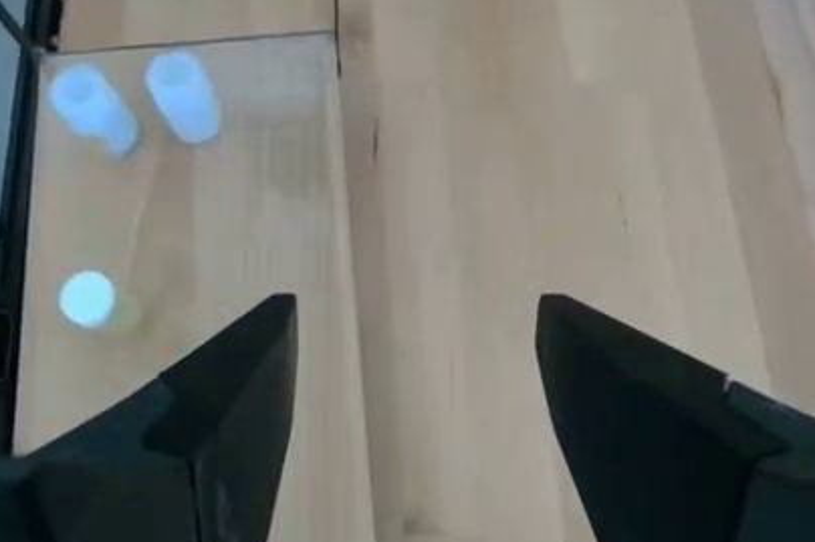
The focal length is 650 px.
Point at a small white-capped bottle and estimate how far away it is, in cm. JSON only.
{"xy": [178, 85], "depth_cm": 35.5}
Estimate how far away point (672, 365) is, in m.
0.080
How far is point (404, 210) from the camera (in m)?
0.443
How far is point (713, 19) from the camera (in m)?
0.484
